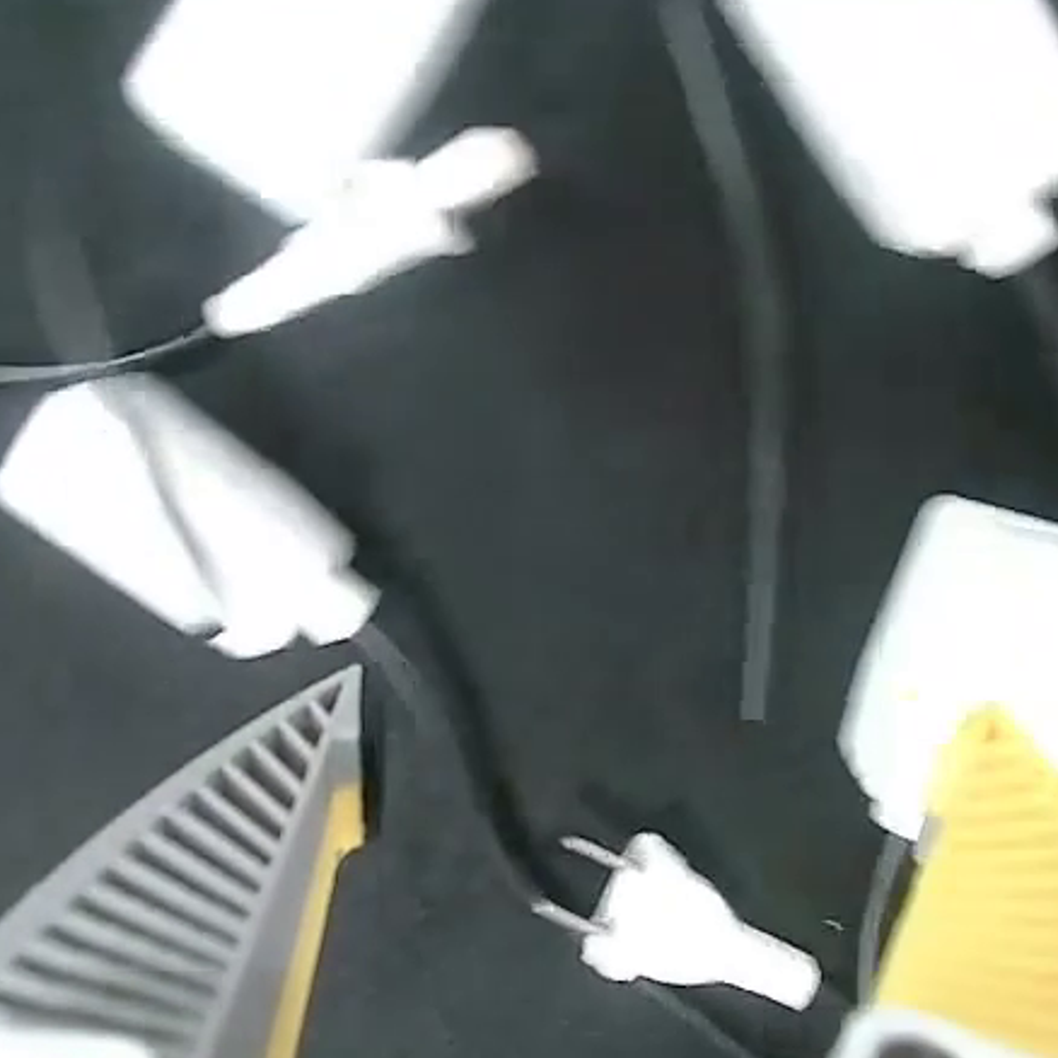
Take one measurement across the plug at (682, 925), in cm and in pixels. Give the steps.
Actual size: about 2.1 cm
Edge pixels: (641, 977), (714, 887)
Size in the image = sqrt((714 - 641)^2 + (977 - 887)^2) = 116 px
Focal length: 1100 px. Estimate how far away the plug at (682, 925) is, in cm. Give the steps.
Distance = focal length * actual size / size in the image = 1100 * 2.1 / 116 = 19.9 cm
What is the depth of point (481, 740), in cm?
19.8
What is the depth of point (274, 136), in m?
0.157
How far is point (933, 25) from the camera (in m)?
0.150
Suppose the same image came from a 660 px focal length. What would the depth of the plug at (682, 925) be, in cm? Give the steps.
Distance = focal length * actual size / size in the image = 660 * 2.1 / 116 = 11.9 cm
